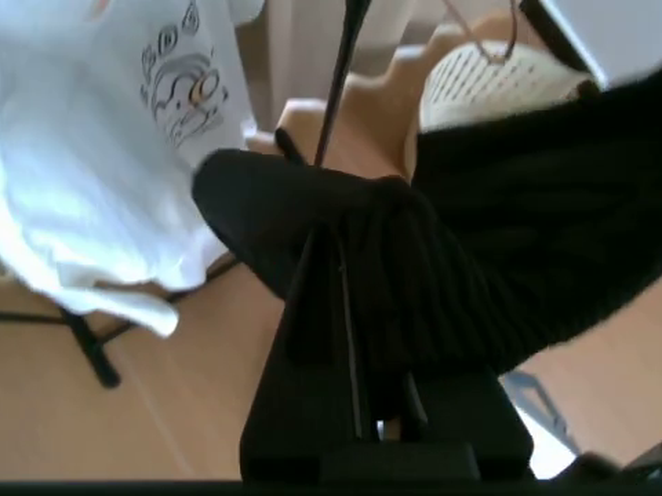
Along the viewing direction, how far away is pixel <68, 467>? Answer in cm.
113.1 centimetres
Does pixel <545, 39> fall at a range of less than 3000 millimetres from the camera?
yes
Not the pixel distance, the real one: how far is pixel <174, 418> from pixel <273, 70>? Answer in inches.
36.2 inches
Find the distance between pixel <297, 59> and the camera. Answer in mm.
1155 millimetres
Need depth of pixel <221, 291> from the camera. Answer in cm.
126.4 centimetres
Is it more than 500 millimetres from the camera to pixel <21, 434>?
yes
